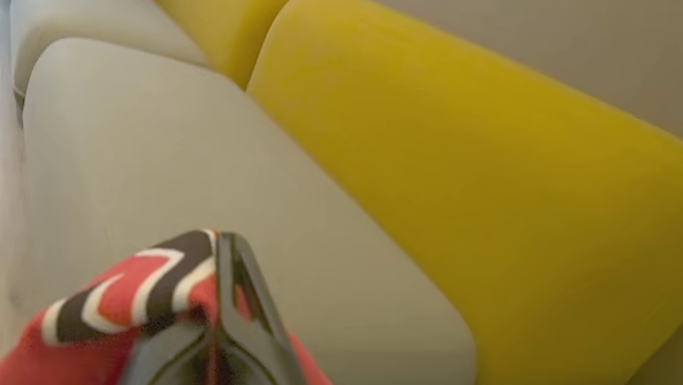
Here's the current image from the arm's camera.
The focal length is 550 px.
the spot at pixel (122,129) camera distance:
36 in
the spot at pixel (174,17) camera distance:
84 in
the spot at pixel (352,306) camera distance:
29 in
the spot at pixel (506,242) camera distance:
36 in
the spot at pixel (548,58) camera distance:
50 in
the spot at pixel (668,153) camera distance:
34 in
